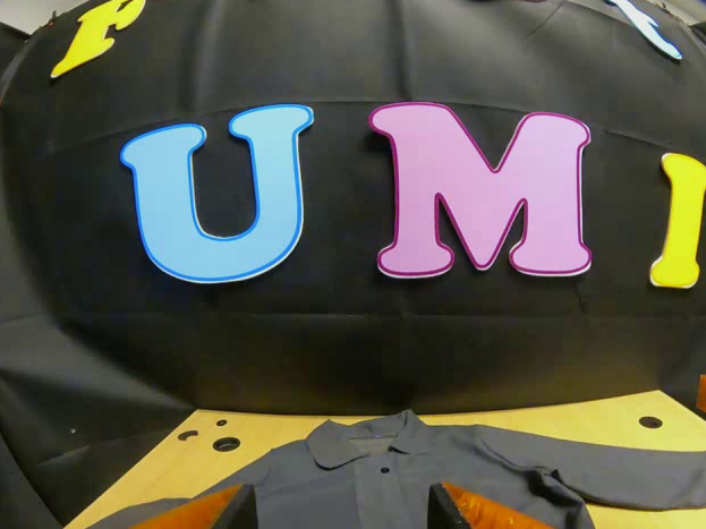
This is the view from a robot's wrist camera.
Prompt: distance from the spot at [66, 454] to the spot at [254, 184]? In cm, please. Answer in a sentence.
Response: That's roughly 78.8 centimetres.

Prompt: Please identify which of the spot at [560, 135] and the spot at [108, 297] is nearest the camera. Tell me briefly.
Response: Should be the spot at [560, 135].

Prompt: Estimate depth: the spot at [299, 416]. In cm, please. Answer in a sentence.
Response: The camera is 67.0 centimetres from the spot at [299, 416].

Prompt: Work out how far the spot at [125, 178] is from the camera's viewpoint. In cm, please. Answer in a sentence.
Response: The depth is 54.9 centimetres.

